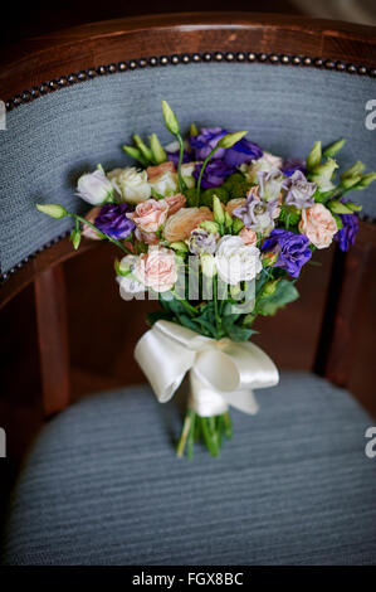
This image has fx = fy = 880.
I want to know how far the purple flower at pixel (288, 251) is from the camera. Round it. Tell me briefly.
Looks like 97 cm.
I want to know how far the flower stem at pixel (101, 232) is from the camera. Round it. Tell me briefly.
Looks like 103 cm.
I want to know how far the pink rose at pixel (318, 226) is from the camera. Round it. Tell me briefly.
Looks like 97 cm.
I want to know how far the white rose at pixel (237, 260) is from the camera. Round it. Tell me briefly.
Looks like 93 cm.
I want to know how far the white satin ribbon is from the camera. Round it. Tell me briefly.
Looks like 113 cm.
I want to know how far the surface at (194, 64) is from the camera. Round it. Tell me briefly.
Looks like 108 cm.
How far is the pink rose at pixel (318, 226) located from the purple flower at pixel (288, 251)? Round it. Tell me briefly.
approx 4 cm
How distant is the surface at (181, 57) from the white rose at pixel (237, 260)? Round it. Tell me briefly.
29 cm
